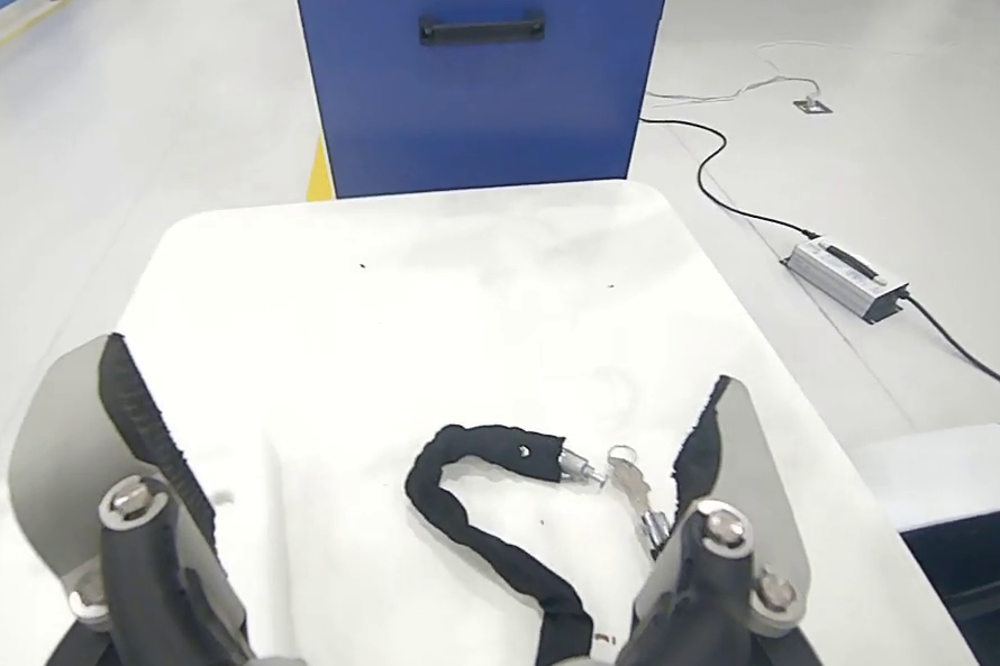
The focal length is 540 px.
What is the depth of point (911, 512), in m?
0.594
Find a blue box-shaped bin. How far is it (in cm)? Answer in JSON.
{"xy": [499, 58], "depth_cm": 61.4}
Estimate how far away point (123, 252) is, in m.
1.654
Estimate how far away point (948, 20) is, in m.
2.962
